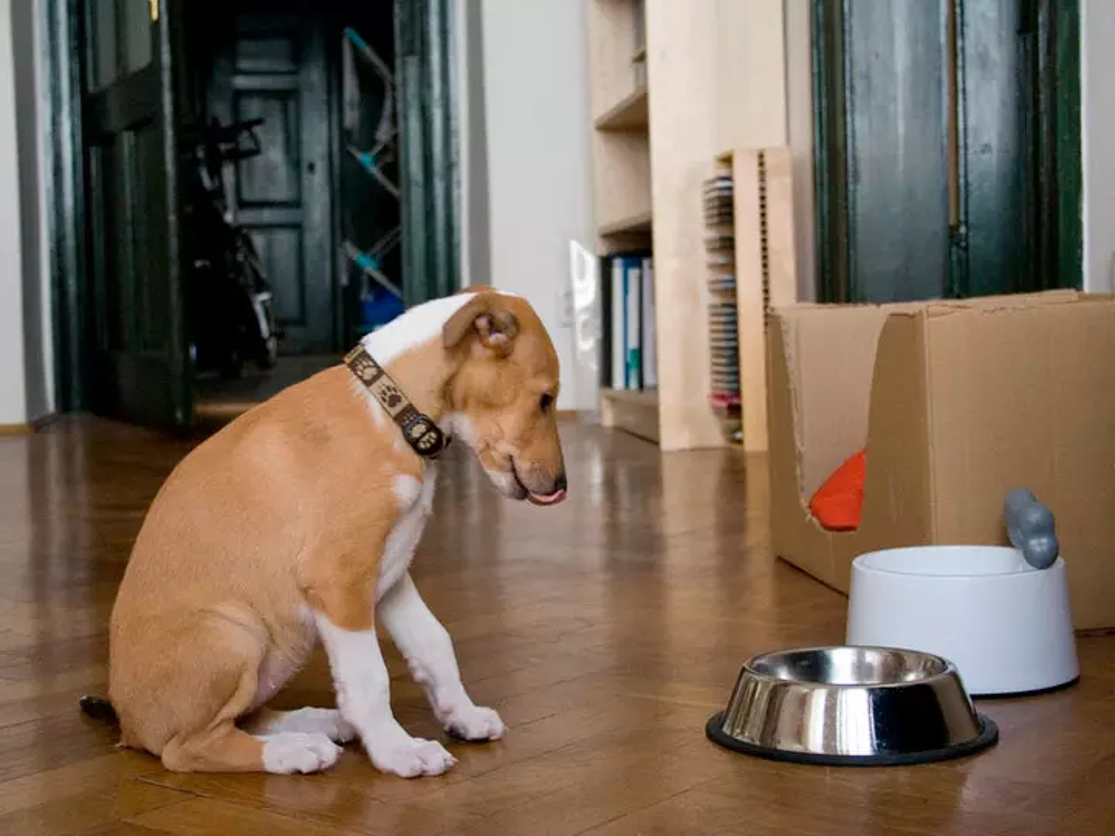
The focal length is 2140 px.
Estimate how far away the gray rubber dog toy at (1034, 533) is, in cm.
167.5
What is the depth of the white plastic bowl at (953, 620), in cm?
163.0
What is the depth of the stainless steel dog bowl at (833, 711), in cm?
145.3
